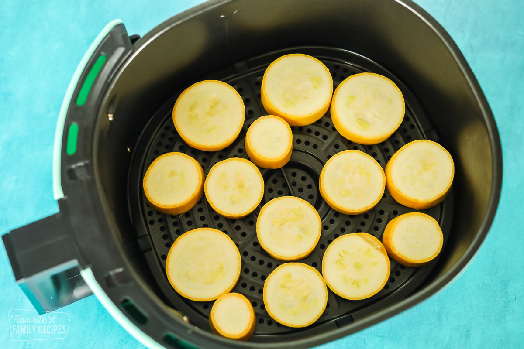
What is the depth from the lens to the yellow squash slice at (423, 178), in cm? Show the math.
Edge pixels: (385, 174), (454, 174)
True size across the view ≈ 4.4 cm
Size in the image = 454 - 385 = 69 px
Focal length ≈ 840 px
Depth = focal length × true size / size in the image = 840 × 4.4 / 69 = 53.6 cm
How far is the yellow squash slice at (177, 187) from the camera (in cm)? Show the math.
Edge pixels: (173, 152), (173, 214)
True size across the view ≈ 3.9 cm
Size in the image = 214 - 152 = 62 px
Depth = focal length × true size / size in the image = 840 × 3.9 / 62 = 52.8 cm
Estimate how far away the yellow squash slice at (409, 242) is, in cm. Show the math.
Edge pixels: (382, 239), (443, 239)
True size across the view ≈ 3.8 cm
Size in the image = 443 - 382 = 61 px
Depth = focal length × true size / size in the image = 840 × 3.8 / 61 = 52.3 cm
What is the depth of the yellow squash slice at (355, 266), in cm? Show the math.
Edge pixels: (321, 267), (390, 267)
True size across the view ≈ 4.2 cm
Size in the image = 390 - 321 = 69 px
Depth = focal length × true size / size in the image = 840 × 4.2 / 69 = 51.1 cm
